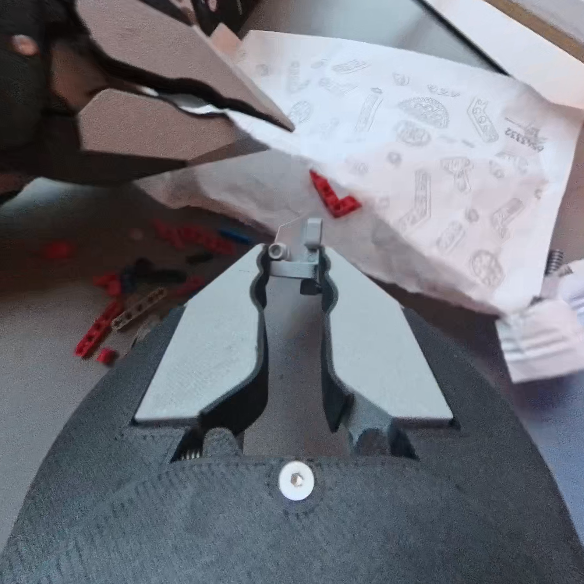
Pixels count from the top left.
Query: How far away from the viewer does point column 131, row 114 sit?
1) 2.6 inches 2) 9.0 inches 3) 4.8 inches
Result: 3) 4.8 inches
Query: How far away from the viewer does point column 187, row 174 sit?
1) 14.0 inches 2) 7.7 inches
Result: 2) 7.7 inches
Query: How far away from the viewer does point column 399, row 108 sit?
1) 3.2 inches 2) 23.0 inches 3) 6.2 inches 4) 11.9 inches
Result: 3) 6.2 inches
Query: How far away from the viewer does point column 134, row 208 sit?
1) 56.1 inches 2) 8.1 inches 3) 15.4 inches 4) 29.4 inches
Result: 2) 8.1 inches
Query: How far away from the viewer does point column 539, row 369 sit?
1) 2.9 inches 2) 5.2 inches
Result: 2) 5.2 inches
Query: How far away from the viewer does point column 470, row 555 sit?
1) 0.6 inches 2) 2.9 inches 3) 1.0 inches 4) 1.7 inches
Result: 4) 1.7 inches
